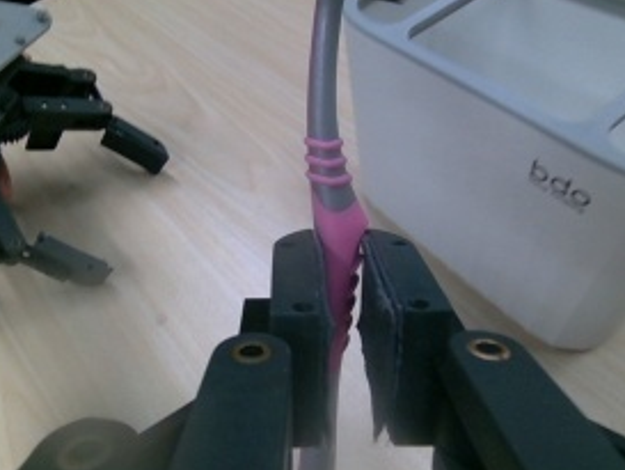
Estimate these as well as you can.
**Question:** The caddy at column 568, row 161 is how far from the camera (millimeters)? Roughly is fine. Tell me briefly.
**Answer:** 145 millimeters or so.

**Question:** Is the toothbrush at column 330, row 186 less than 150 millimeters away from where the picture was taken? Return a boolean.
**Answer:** true

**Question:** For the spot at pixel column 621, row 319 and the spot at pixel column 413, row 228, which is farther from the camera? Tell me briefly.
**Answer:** The spot at pixel column 413, row 228 is further away.

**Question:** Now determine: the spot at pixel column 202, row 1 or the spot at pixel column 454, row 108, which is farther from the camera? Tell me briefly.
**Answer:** The more distant is the spot at pixel column 202, row 1.

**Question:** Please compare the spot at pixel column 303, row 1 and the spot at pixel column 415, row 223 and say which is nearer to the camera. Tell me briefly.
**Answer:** The spot at pixel column 415, row 223.

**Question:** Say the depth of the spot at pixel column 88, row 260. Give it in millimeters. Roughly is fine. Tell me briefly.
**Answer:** I'd say 250 millimeters.

